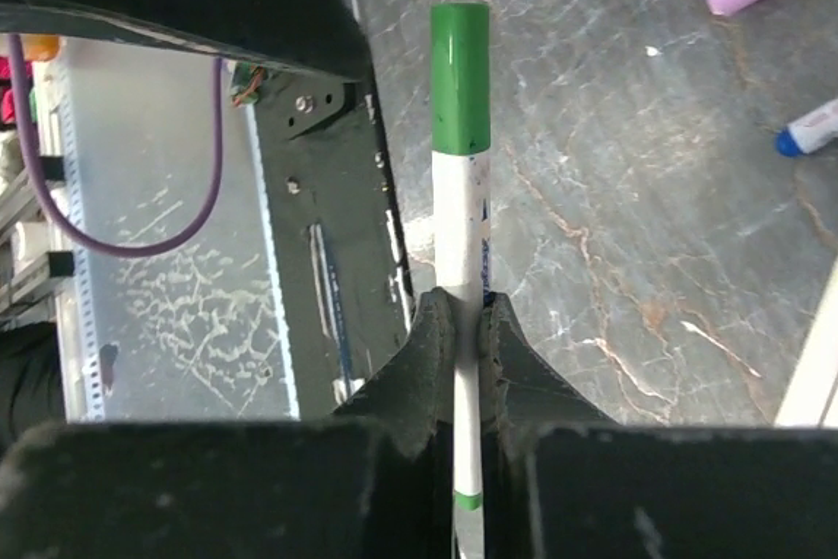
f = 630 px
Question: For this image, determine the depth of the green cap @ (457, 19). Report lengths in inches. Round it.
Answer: Its depth is about 5 in.

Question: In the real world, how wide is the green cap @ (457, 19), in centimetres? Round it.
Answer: Probably around 1 cm.

